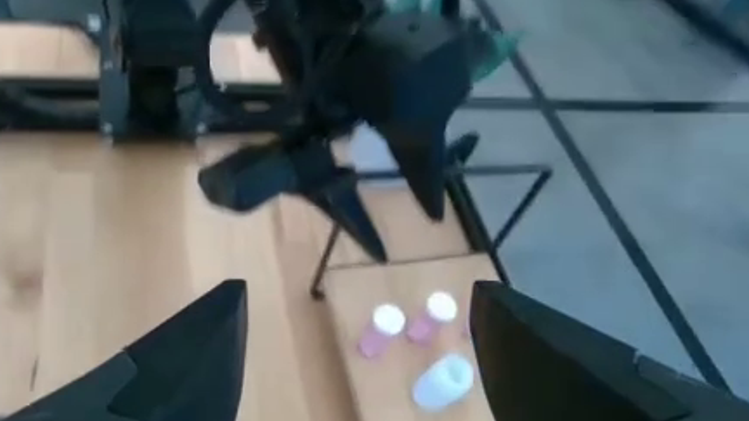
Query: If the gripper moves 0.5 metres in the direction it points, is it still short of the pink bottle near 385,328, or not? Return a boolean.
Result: False
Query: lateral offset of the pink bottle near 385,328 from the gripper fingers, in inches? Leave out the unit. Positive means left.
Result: -2.3
